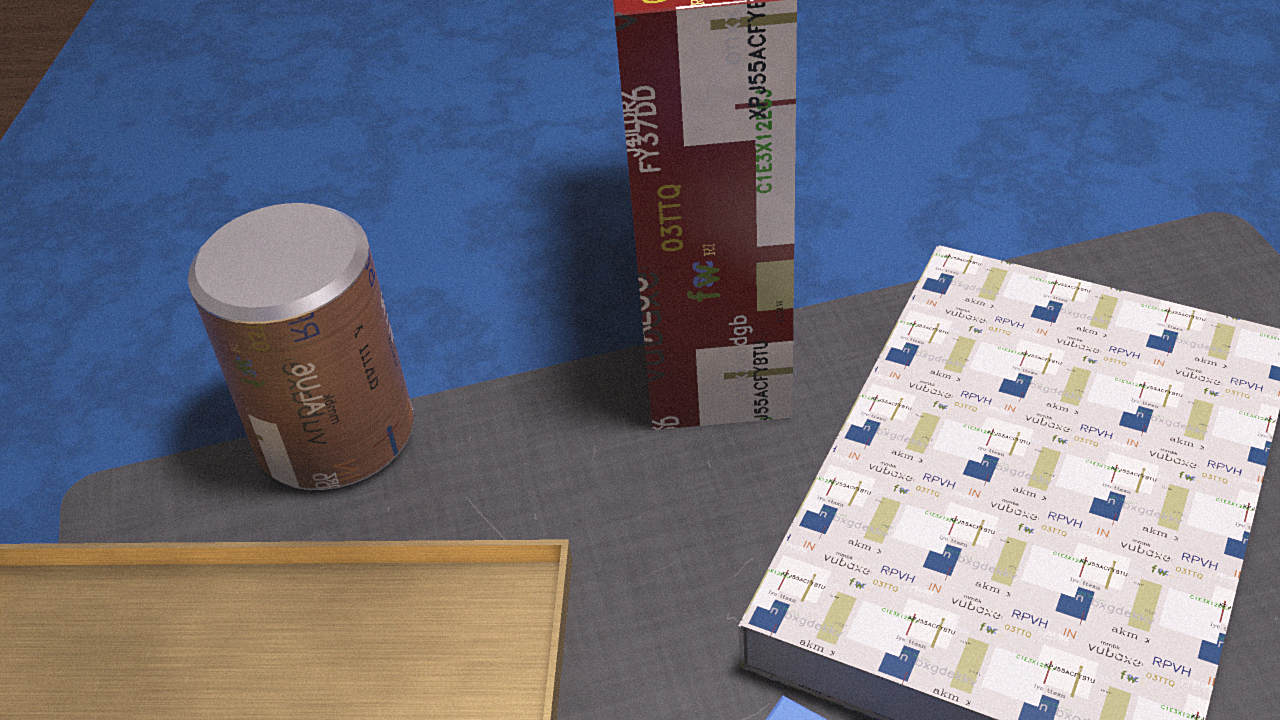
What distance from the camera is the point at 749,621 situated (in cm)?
52.1

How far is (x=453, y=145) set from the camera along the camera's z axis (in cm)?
80.6

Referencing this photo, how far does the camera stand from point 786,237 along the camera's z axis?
558mm

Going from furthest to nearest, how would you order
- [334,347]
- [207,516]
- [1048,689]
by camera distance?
1. [207,516]
2. [334,347]
3. [1048,689]

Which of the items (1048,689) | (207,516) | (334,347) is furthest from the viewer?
(207,516)

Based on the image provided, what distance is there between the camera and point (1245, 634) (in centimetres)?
53.6

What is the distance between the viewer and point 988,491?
1.829 ft

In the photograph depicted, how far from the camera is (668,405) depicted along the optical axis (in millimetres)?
622

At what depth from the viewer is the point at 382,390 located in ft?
1.97

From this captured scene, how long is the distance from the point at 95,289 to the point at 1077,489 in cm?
50.4

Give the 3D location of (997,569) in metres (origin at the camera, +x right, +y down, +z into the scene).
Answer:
(0.136, 0.080, 0.530)

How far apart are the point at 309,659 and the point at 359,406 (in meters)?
0.11

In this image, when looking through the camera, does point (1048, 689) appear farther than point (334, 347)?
No

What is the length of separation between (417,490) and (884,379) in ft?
0.69

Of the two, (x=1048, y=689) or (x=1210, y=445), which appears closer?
(x=1048, y=689)

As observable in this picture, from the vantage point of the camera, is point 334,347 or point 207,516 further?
point 207,516

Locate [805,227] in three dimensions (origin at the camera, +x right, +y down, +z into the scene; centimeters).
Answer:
(8.7, -7.0, 73.1)

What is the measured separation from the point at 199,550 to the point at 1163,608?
38.6cm

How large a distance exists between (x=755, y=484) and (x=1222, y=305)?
0.819 ft

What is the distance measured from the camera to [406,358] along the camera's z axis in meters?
0.68

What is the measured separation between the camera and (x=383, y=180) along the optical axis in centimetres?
78.7

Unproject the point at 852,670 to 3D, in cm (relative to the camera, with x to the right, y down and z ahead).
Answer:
(7.8, 11.4, 51.0)

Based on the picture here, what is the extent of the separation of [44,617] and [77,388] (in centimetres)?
14.2
